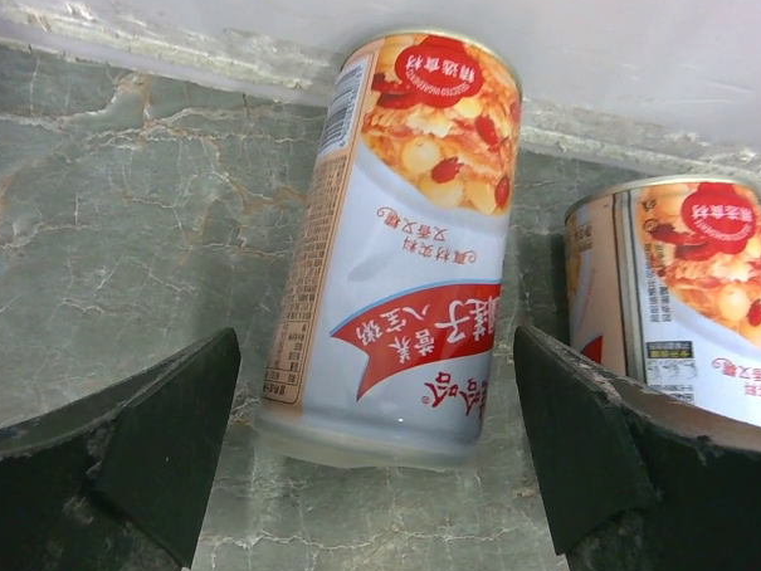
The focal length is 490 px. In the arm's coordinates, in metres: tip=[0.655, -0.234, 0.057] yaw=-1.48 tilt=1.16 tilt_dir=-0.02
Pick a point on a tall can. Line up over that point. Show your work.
Tall can: pixel (377, 375)
Going straight down, the gripper lands at: (373, 337)
Offset right in the image ~ -0.006 m
Offset up in the image ~ -0.013 m
Image right, in the arm's axes = (cos(yaw), sin(yaw)) = (cos(-1.48), sin(-1.48)) = (0.091, -0.996)
Image up, in the arm's axes = (-sin(yaw), cos(yaw)) = (0.996, 0.091)
Move = offset right * image right + offset up * image up = -0.006 * (0.091, -0.996) + (-0.013) * (0.996, 0.091) = (-0.013, 0.005) m
Goal = tip + move = (0.655, -0.234) + (-0.013, 0.005) = (0.642, -0.229) m
Length of the move = sqrt((-0.013)**2 + 0.005**2) = 0.014 m
Lined up before the move (within 0.02 m)? 0.014 < 0.02, so yes
